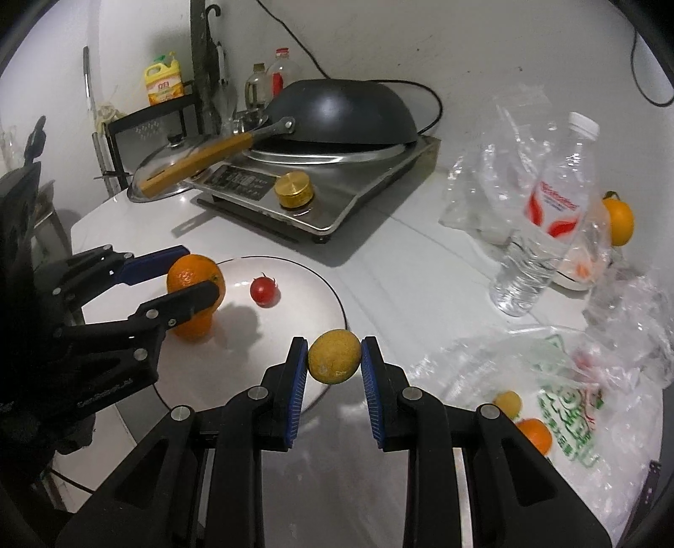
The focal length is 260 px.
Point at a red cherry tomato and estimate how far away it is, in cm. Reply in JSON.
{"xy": [263, 288], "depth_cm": 23.3}
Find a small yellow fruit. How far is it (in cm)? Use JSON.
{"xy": [335, 350], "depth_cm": 11.0}
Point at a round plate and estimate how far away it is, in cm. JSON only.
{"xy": [249, 337], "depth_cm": 21.9}
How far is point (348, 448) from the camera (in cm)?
15.8
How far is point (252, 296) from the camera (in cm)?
23.6
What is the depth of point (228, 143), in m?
0.32
